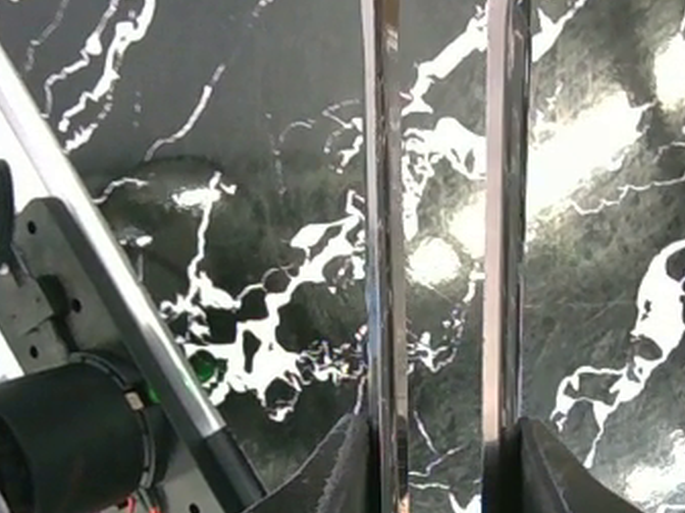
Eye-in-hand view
<question>Tell me how much more distant pixel 168,88 is than pixel 467,509.
A) 1.4cm
B) 5.4cm
C) 10.5cm
D) 2.8cm</question>
<answer>B</answer>
<question>Find the distance between pixel 669,330 and the camera.
A) 22.2cm
B) 10.4cm
C) 4.9cm
D) 47.5cm</question>
<answer>A</answer>
<question>please estimate depth for pixel 455,302
A) 37.6cm
B) 26.2cm</question>
<answer>B</answer>
<question>Determine whether pixel 208,143 is located at a distance greater than 75cm from the camera.
A) No
B) Yes</question>
<answer>A</answer>
